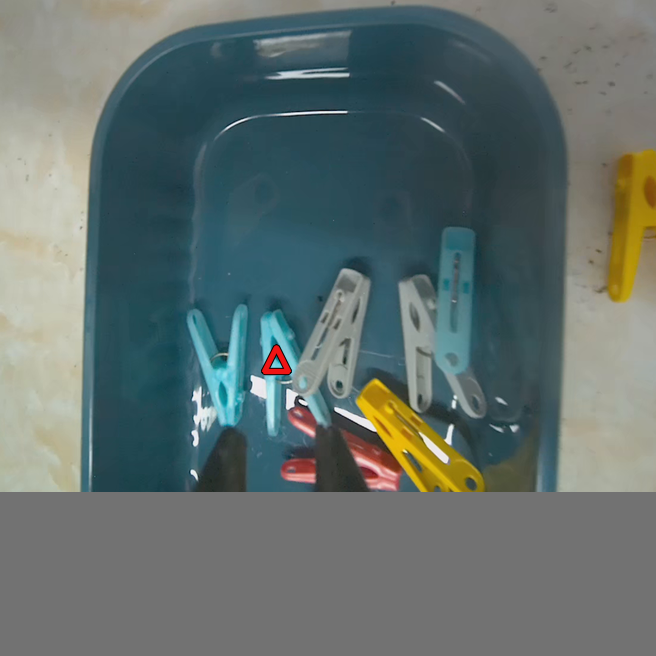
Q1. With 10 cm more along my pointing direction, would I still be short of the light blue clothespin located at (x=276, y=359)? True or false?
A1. False

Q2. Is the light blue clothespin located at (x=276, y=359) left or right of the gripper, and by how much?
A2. 0.5 cm to the left

